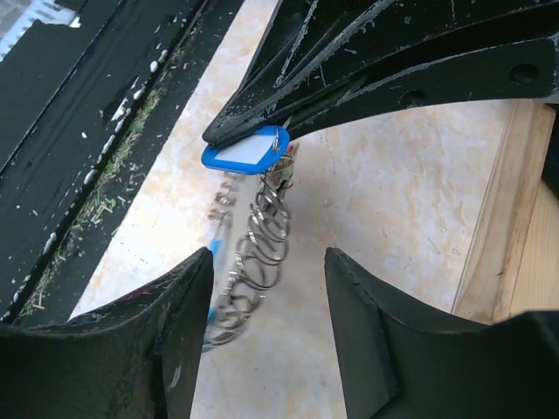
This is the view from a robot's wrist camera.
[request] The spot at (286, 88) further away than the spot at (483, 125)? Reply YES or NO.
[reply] NO.
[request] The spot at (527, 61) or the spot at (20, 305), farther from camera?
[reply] The spot at (20, 305).
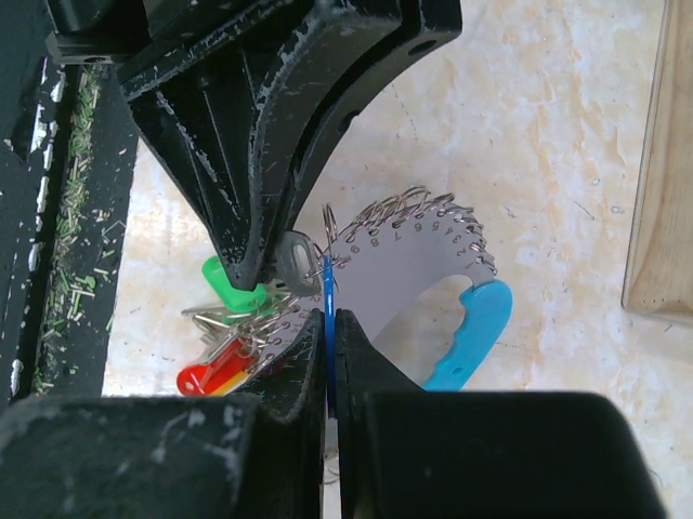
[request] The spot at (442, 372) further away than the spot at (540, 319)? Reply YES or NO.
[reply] NO.
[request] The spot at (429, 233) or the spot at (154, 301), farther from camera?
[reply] The spot at (154, 301).
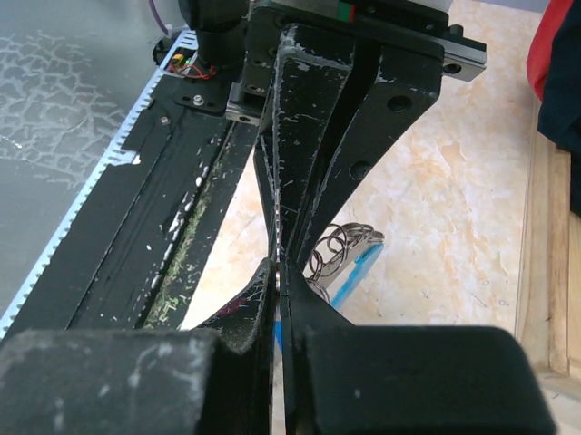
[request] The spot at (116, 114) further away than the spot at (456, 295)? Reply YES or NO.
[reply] YES.
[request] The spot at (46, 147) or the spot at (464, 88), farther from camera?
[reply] The spot at (464, 88).
